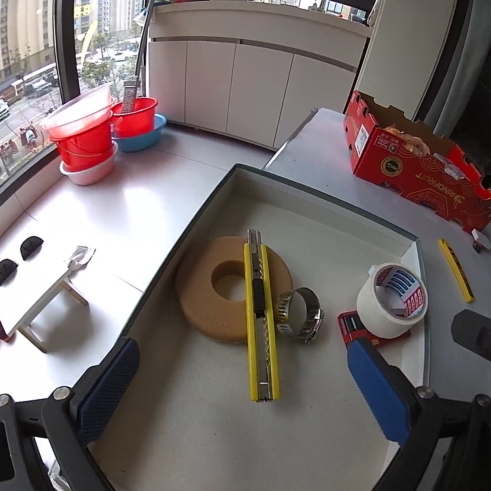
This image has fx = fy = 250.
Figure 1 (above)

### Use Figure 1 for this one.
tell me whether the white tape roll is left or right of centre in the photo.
right

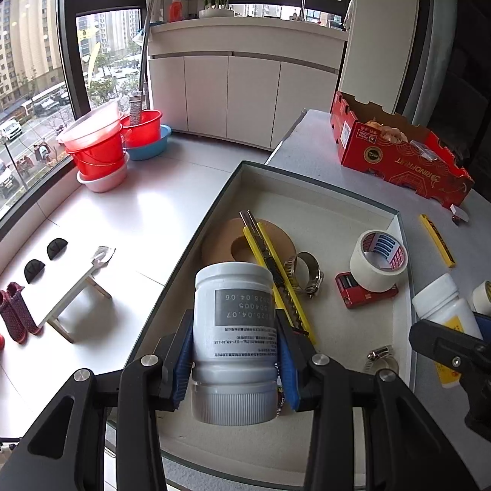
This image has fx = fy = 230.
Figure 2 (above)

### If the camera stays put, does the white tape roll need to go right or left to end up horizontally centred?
left

